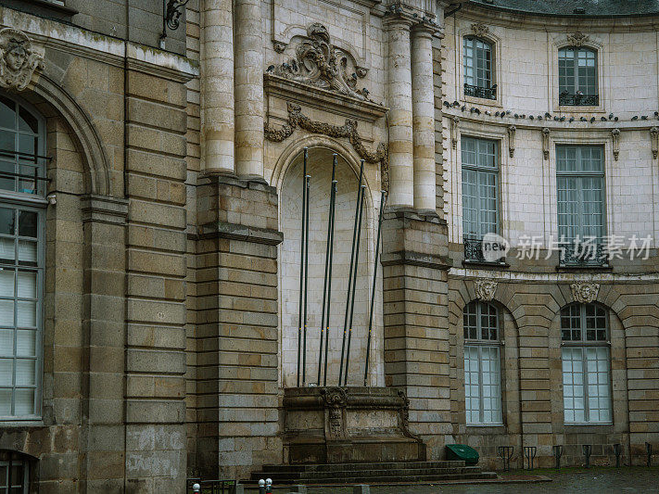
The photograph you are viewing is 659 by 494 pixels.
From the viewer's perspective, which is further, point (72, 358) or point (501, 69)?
point (501, 69)

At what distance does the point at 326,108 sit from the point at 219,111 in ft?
11.9

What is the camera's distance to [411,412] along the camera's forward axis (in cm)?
2608

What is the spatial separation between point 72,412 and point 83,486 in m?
0.95

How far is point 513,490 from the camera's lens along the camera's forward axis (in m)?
21.2

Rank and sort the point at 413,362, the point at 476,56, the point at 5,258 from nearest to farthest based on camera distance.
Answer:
the point at 5,258, the point at 413,362, the point at 476,56

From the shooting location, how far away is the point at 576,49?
106 ft

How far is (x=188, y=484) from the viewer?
65.4 feet

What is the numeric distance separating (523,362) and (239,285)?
10.7 metres

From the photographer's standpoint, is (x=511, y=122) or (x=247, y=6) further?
(x=511, y=122)

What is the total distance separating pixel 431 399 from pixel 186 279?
7435mm

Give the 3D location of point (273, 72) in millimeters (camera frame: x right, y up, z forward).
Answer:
(-1154, 3615, 24239)

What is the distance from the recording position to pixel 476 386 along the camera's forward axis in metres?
30.0

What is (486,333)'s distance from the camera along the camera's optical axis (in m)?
30.3

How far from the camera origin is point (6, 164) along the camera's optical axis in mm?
15276

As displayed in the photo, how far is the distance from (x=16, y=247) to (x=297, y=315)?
11.2m

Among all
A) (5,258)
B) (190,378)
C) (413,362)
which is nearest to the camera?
(5,258)

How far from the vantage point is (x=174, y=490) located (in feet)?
52.4

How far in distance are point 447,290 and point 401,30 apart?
623cm

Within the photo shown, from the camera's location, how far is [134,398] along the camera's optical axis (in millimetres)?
15590

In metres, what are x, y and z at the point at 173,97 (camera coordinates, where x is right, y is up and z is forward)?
(-2.22, 2.13, 16.65)

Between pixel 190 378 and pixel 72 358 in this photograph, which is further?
pixel 190 378

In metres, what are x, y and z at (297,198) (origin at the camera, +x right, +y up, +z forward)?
(-0.73, 1.08, 26.23)
